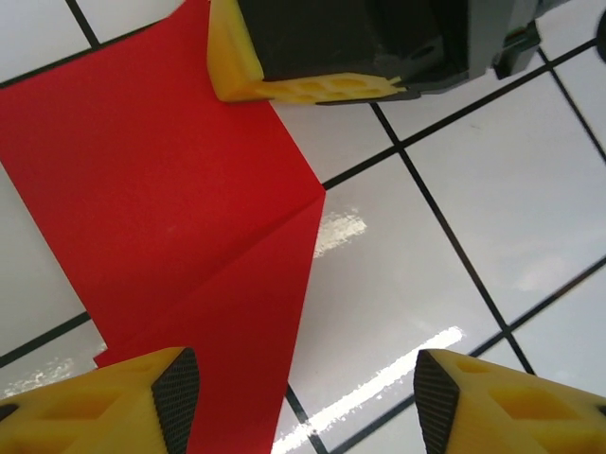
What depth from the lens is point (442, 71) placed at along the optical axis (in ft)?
0.35

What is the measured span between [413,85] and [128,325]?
0.14m

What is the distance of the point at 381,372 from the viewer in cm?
16.2

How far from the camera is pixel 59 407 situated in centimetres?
6.5

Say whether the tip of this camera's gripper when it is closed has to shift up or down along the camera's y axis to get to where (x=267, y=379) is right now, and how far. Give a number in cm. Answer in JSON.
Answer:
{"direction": "down", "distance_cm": 2.7}

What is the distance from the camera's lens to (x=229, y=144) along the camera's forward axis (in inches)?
6.26

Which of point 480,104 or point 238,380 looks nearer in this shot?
point 238,380

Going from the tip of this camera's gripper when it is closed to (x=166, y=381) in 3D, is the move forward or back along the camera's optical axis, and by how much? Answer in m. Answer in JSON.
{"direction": "back", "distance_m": 0.018}

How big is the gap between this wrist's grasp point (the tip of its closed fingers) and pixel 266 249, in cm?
7.0

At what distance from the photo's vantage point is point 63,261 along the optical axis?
14.7cm

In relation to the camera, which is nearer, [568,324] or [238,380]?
[238,380]

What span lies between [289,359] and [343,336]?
0.084ft

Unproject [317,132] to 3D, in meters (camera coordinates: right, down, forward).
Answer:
(0.008, -0.044, 0.172)

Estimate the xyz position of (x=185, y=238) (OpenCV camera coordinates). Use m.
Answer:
(-0.048, 0.004, 0.153)

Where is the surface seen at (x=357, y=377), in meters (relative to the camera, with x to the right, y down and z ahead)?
(0.024, 0.064, 0.160)

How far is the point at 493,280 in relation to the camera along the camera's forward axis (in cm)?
17.6

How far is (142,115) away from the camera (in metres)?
0.15

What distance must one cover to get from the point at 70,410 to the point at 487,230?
17.5cm

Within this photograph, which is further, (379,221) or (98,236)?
(379,221)

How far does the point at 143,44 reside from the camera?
0.16 m

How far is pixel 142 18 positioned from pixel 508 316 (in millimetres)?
216

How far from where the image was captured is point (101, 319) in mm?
147

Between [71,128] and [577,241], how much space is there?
0.24 meters

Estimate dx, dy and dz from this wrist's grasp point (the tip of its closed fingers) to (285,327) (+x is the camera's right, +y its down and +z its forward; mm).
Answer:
(-8, 6, 60)

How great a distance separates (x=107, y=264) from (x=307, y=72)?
109mm
